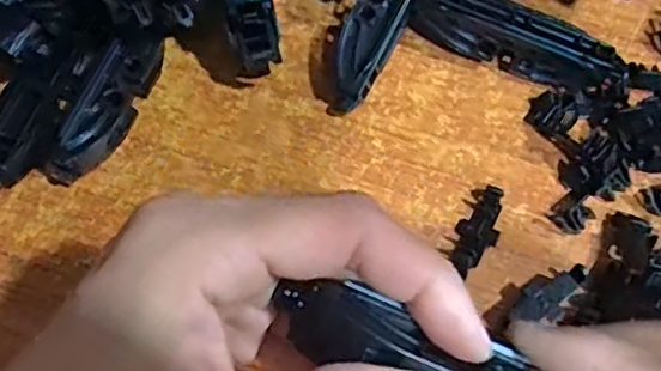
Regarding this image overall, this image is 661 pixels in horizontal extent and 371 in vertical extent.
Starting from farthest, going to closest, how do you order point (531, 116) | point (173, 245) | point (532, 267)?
point (531, 116)
point (532, 267)
point (173, 245)

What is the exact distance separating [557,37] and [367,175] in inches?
3.54

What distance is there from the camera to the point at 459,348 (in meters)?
0.147

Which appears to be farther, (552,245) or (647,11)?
(647,11)

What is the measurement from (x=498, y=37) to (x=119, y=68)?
0.472 ft

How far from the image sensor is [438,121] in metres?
0.266

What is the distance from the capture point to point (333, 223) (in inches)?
5.40

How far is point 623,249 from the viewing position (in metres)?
0.241

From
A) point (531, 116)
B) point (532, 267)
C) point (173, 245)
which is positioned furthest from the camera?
point (531, 116)

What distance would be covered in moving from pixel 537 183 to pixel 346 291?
0.123 meters

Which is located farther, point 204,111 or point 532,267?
point 204,111

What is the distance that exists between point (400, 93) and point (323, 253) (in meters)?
0.145

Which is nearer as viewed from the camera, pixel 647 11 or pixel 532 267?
pixel 532 267

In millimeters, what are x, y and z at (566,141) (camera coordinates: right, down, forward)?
(88, -16, 260)

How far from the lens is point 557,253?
243 mm

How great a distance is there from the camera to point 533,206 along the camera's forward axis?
0.251 metres

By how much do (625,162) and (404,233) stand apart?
139 millimetres

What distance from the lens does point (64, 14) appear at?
25.9 centimetres

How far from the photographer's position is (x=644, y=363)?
141 millimetres

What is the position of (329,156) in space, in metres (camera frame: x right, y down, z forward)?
(0.000, -0.011, 0.262)

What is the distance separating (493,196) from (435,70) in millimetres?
61

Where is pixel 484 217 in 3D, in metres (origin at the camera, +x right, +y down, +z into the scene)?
(0.054, 0.011, 0.245)

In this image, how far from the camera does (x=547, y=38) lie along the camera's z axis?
0.266m
